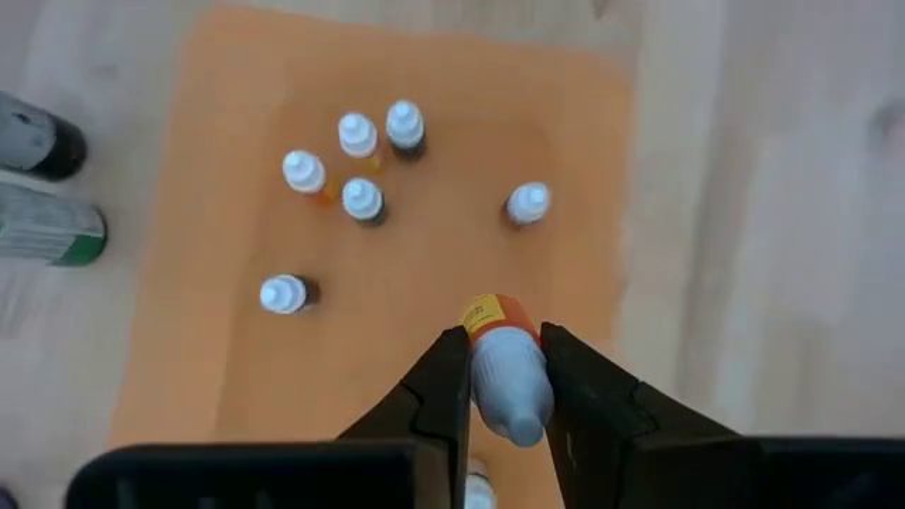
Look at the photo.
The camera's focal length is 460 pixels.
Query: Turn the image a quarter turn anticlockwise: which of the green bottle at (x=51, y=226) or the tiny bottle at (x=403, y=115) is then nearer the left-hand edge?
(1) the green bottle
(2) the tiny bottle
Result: (2) the tiny bottle
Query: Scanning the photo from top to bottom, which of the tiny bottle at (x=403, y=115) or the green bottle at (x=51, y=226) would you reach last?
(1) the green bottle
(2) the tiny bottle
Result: (1) the green bottle
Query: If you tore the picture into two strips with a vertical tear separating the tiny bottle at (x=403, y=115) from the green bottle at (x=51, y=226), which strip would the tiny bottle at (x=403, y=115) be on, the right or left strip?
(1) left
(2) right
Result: (2) right
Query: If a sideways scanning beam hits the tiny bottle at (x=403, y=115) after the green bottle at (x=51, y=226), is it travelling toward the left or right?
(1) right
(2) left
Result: (1) right
